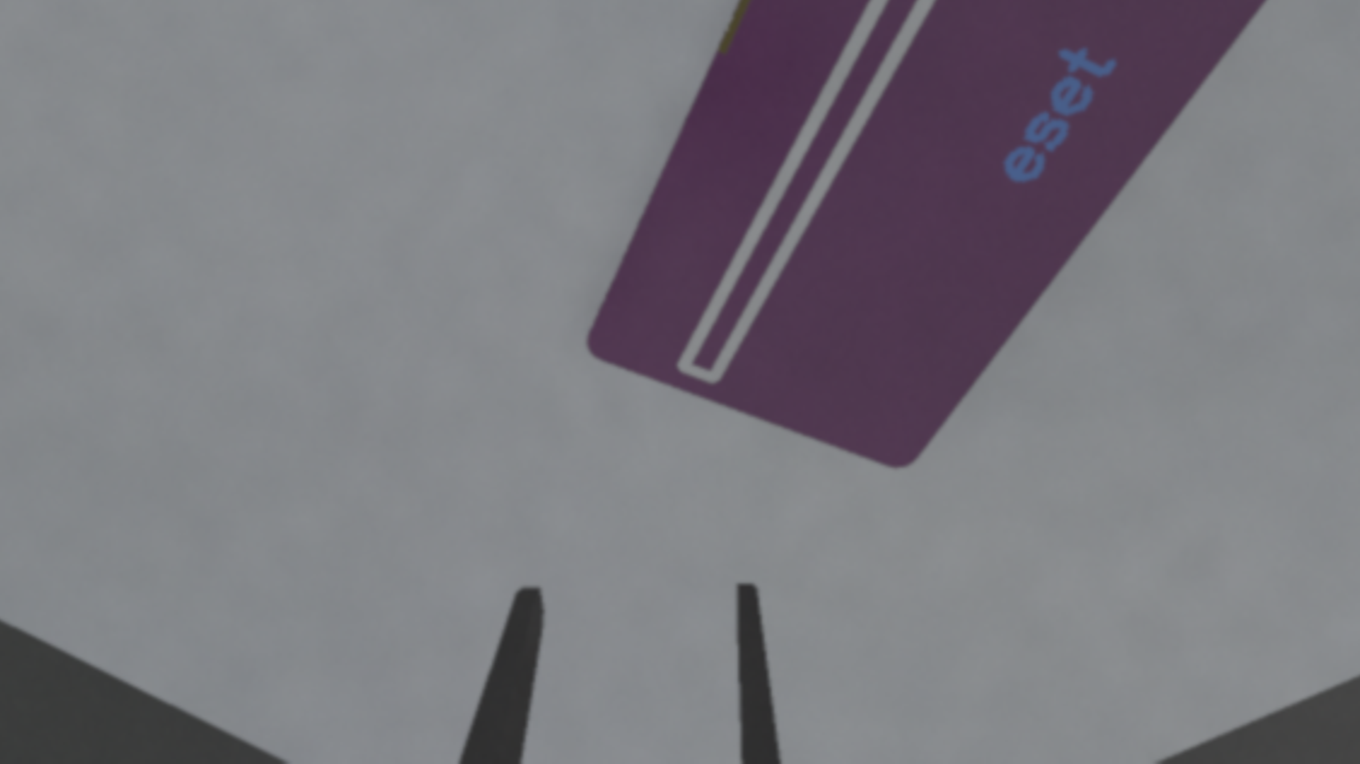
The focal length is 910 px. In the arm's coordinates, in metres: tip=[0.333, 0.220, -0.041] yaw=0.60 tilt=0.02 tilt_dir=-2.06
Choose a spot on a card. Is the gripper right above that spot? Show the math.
Card: pixel (919, 143)
Going straight down, the gripper lands at: (657, 418)
Offset right in the picture ≈ 0.035 m
Offset up in the picture ≈ 0.044 m
Picture right, in the arm's axes = (cos(yaw), sin(yaw)) = (cos(0.60), sin(0.60)) = (0.825, 0.565)
Picture up, in the arm's axes = (-sin(yaw), cos(yaw)) = (-0.565, 0.825)
Move = offset right × picture right + offset up × picture up = 0.035 × (0.825, 0.565) + 0.044 × (-0.565, 0.825) = (0.004, 0.056) m
Target = tip + move = (0.333, 0.220) + (0.004, 0.056) = (0.337, 0.276) m
Distance to move = √(0.004² + 0.056²) = 0.056 m
Lined up (within 0.02 m)? 0.056 ≥ 0.02, so no
